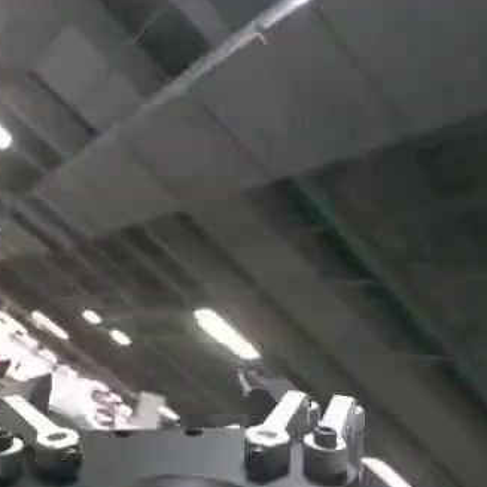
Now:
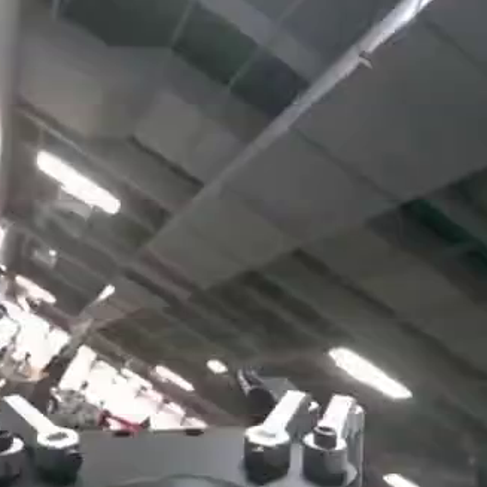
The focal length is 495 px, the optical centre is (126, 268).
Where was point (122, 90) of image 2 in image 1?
[27, 16]
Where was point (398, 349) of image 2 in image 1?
[253, 315]
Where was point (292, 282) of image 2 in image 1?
[170, 242]
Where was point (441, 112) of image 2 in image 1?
[318, 99]
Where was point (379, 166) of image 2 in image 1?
[259, 141]
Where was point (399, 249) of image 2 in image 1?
[267, 224]
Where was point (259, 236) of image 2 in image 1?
[145, 193]
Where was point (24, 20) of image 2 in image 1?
out of view
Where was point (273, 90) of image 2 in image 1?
[177, 49]
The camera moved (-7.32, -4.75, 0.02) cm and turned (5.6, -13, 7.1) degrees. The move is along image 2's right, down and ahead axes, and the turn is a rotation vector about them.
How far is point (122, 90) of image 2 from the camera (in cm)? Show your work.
In image 1: (27, 16)
Lens distortion: small
Corrected for the turn = (27, 16) rotated by (-5.6, 13, -7.1) degrees = (117, 86)
Parallax in x = 117 − 122 = -5 px, too small to triangulate
Estimated depth ≈ 551.6 cm
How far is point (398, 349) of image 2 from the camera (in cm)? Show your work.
In image 1: (253, 315)
Lens distortion: small
Corrected for the turn = (253, 315) rotated by (-5.6, 13, -7.1) degrees = (394, 346)
Parallax in x = 394 − 398 = -4 px, too small to triangulate
Estimated depth ≈ 624.9 cm
